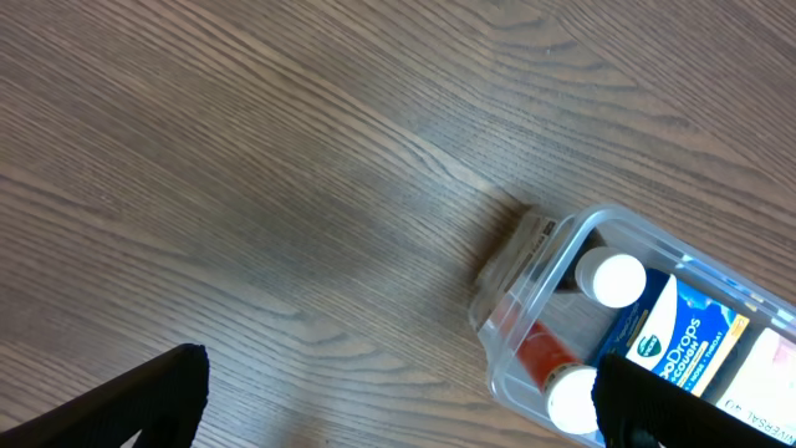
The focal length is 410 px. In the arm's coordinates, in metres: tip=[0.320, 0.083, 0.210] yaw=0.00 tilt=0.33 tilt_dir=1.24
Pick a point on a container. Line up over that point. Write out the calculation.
Container: at (520, 279)
Spot straight below the gripper: (367, 228)
Gap right in the image ≈ 0.092 m
Gap up in the image ≈ -0.022 m
Image right, in the arm's axes = (cos(yaw), sin(yaw)) = (cos(0.00), sin(0.00)) = (1.000, 0.000)
Image up, in the arm's axes = (-sin(yaw), cos(yaw)) = (0.000, 1.000)
Move = gap right × image right + gap up × image up = 0.092 × (1.000, 0.000) + (-0.022) × (0.000, 1.000) = (0.092, -0.022) m
Goal = tip + move = (0.320, 0.083) + (0.092, -0.022) = (0.412, 0.061) m
Distance to move = √(0.092² + (-0.022)²) = 0.095 m
Lined up before the move (within 0.02 m)? 0.095 ≥ 0.02, so no
